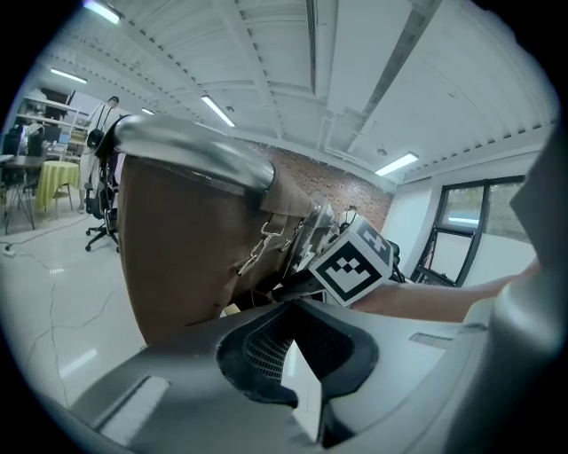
Q1. Tell me the distance from the viewpoint to the point at <206, 178>. Answer in a sentence.
A1. Seen from the camera, the point at <206, 178> lies at a depth of 0.07 m.

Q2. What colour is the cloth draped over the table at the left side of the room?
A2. The cloth is yellow-green.

Q3. Can you tell me whether the point at <382, 160> or the point at <259, 131> is closer to the camera? Answer in a sentence.
A3. Of the point at <259, 131> and the point at <382, 160>, the one nearer the lens is the point at <382, 160>.

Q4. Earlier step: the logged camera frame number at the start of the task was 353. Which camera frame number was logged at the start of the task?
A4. Frame 353

Q5. Which is closest to the camera between the point at <318, 245> and the point at <341, 249>? Answer in a sentence.
A5. Depth-wise, of the point at <318, 245> and the point at <341, 249>, the nearer is the point at <341, 249>.

Q6. Camera distance of the spot at <191, 152>? Use a full sentence.
A6. The distance from the camera to the spot at <191, 152> comes out to 0.06 m.

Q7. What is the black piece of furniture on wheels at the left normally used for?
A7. It is normally used for sitting on at a desk.

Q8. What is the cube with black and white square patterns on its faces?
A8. A fiducial marker cube

